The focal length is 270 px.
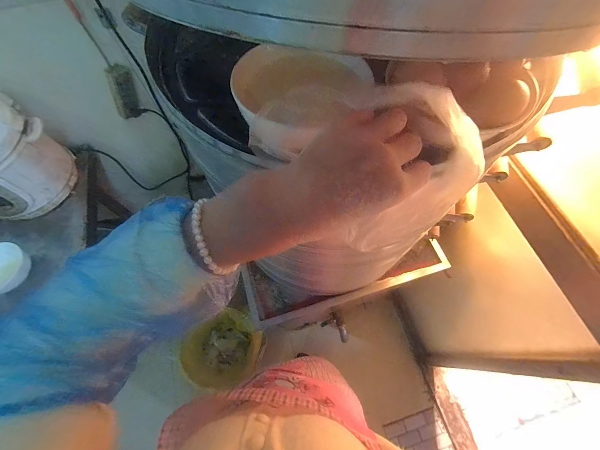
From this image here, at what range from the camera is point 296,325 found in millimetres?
1276

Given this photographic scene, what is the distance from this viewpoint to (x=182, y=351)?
1.118m

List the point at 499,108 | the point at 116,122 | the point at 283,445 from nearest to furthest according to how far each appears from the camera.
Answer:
the point at 283,445 → the point at 499,108 → the point at 116,122

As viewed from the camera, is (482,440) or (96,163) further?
(482,440)

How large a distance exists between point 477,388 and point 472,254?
0.856 m

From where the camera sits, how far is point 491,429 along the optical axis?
1.184 metres

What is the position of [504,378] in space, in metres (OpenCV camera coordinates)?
(0.886, 0.663, 1.177)

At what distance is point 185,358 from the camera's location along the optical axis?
44.28 inches

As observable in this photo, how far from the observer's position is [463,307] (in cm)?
89.5

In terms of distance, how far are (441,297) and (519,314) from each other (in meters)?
0.289

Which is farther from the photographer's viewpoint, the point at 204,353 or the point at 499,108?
the point at 204,353

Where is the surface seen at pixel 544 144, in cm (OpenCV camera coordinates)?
(37.8, -12.4, 42.1)

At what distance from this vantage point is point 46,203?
0.788 m

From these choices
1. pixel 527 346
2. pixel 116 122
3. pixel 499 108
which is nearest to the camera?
pixel 499 108

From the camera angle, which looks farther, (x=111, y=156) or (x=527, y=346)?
(x=111, y=156)

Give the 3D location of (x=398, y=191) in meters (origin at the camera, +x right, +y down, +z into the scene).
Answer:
(0.069, -0.023, 0.192)

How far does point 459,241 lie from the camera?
34.49 inches

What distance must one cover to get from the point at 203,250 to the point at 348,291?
67.6 cm

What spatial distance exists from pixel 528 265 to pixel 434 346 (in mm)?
604

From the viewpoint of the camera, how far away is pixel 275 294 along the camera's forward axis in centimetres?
81.2

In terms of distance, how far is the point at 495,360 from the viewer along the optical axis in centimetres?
82.3

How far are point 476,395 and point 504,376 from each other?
0.181 m

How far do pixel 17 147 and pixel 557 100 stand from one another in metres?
1.086
